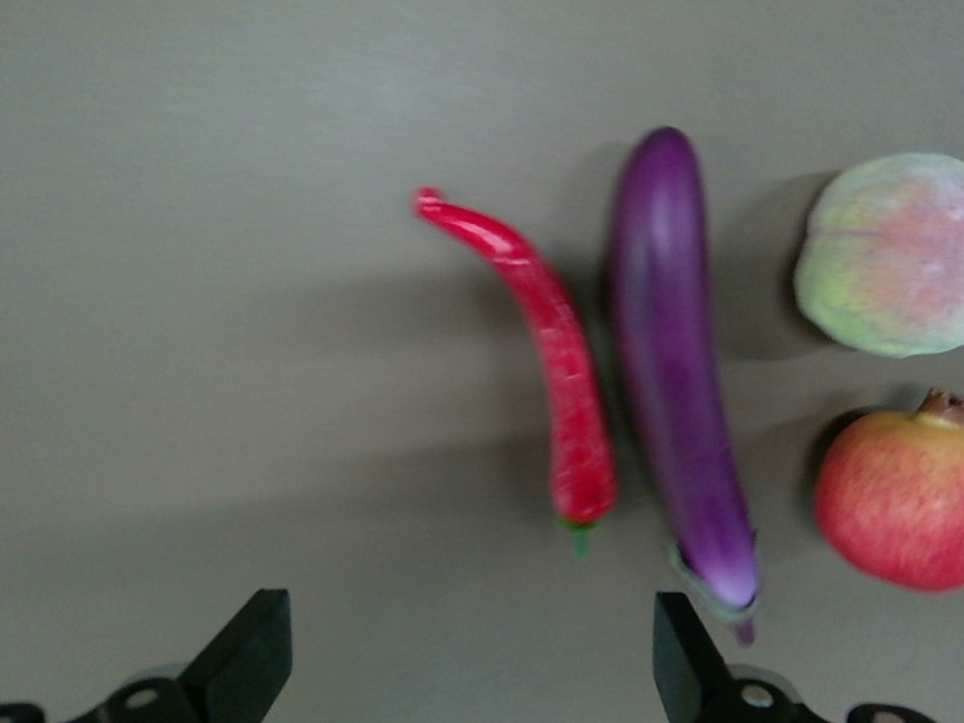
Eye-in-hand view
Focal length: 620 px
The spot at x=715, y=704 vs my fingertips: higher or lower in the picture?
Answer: lower
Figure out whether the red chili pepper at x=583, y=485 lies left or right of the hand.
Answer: right
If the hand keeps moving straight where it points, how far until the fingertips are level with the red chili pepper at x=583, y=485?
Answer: 0.112 meters
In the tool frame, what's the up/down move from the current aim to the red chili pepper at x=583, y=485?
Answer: 0.002 meters up
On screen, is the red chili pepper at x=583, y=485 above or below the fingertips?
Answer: above
